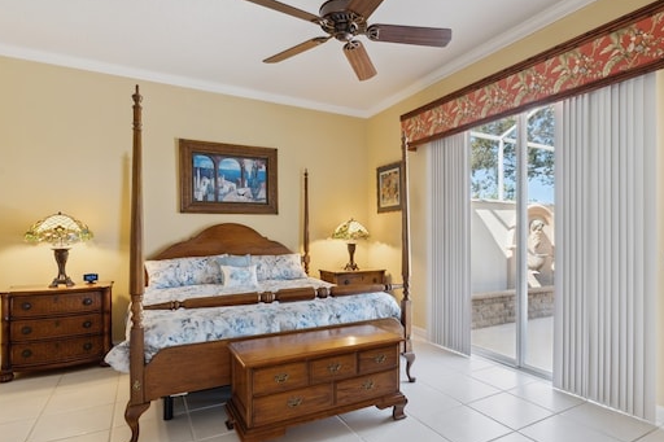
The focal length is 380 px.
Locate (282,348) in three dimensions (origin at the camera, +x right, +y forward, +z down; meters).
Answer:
(-0.30, 2.34, 0.78)

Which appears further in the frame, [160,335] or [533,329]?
[533,329]

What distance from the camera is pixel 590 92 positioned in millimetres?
2609

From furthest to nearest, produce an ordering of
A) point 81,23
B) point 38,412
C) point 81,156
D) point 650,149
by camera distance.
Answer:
1. point 81,156
2. point 81,23
3. point 38,412
4. point 650,149

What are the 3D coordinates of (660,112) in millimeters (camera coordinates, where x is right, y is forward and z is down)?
(2049, 2280, -677)

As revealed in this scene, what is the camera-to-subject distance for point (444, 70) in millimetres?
3993

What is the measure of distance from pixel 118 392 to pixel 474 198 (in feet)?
12.1

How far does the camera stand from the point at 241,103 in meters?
4.75

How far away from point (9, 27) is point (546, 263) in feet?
16.6

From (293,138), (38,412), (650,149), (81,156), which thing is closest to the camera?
(650,149)

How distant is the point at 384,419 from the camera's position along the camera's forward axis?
2.49m

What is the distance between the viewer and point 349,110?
17.6 ft

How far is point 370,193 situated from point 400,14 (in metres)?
2.61

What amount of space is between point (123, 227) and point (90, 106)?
1.25m

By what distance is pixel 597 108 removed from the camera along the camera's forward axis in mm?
2584

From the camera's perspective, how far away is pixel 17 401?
296cm

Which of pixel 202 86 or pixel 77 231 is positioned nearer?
pixel 77 231

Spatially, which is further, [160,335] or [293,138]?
[293,138]

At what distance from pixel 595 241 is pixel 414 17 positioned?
2.20 meters

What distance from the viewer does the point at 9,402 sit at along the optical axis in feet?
9.63

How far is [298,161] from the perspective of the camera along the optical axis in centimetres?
505

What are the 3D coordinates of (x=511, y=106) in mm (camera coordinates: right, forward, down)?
(1480, 3093, -934)

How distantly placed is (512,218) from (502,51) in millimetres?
1635
